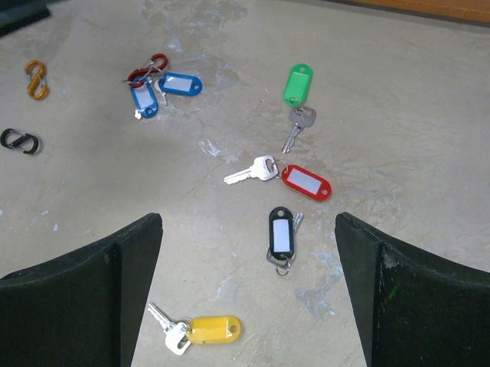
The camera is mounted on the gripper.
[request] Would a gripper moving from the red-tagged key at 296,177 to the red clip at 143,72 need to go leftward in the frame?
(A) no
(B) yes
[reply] B
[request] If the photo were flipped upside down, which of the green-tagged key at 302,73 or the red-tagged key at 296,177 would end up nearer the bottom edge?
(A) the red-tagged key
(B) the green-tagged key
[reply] B
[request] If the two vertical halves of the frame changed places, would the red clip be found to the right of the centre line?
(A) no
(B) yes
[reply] B
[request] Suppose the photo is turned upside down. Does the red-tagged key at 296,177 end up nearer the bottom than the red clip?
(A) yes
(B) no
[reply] B
